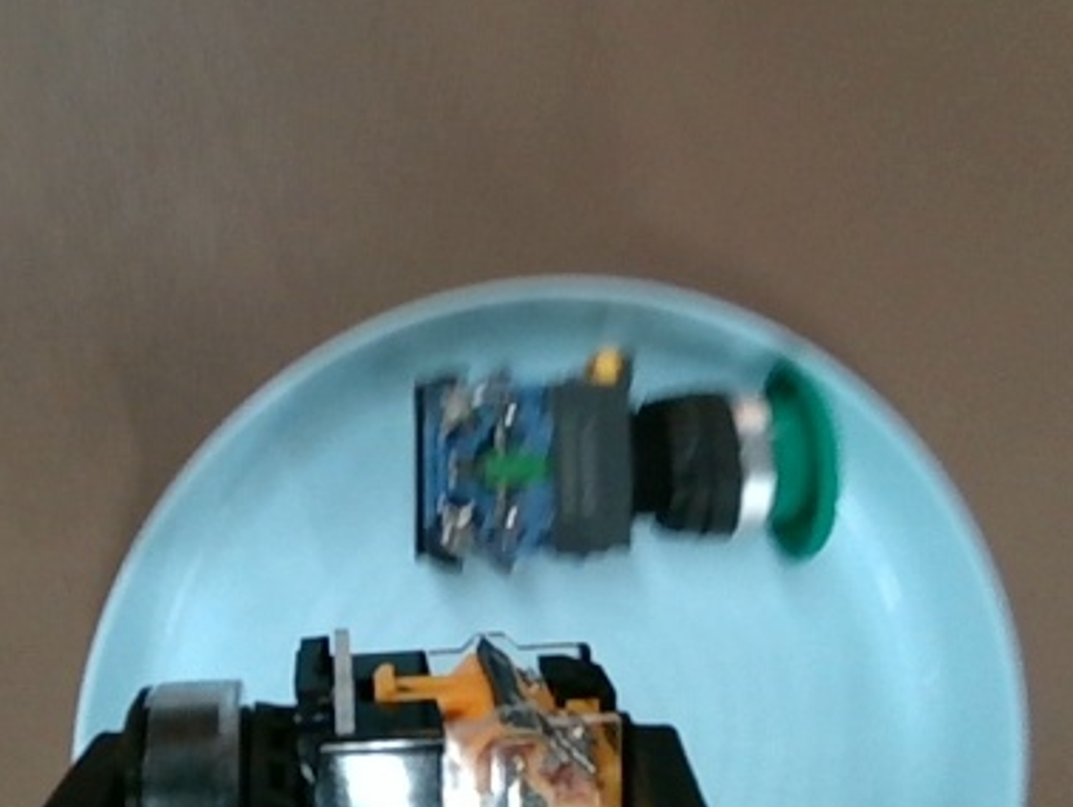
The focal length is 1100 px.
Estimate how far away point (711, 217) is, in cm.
23.4
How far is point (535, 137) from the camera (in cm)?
23.0
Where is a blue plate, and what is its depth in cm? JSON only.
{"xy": [841, 689], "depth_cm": 23.0}
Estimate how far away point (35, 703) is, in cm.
21.5
